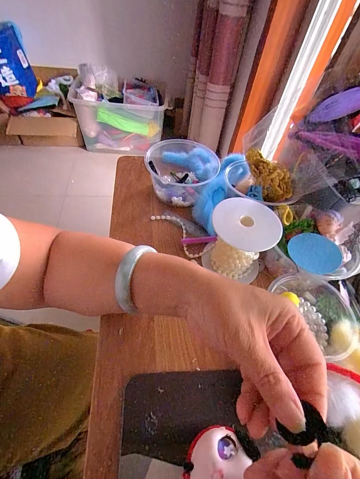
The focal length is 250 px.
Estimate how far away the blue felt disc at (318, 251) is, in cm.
29.2
